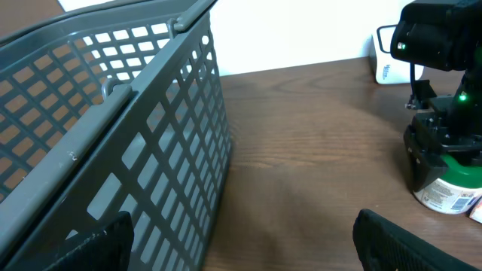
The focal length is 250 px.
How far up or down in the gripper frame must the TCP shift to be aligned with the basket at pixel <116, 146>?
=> 6 millimetres up
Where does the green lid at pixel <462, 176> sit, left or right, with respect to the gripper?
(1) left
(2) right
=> 2
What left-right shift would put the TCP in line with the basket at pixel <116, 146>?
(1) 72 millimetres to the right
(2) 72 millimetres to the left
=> 2
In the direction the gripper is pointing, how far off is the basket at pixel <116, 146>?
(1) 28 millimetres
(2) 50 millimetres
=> 2
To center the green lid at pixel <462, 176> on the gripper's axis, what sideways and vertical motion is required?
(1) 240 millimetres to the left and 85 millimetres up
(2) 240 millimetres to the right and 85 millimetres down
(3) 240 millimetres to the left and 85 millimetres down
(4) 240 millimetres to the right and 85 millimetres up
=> 2
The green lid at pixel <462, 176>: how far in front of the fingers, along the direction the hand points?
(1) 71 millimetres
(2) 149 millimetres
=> 2
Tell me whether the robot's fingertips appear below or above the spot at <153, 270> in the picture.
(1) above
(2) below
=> 1
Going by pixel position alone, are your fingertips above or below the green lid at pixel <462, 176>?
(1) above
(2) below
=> 2
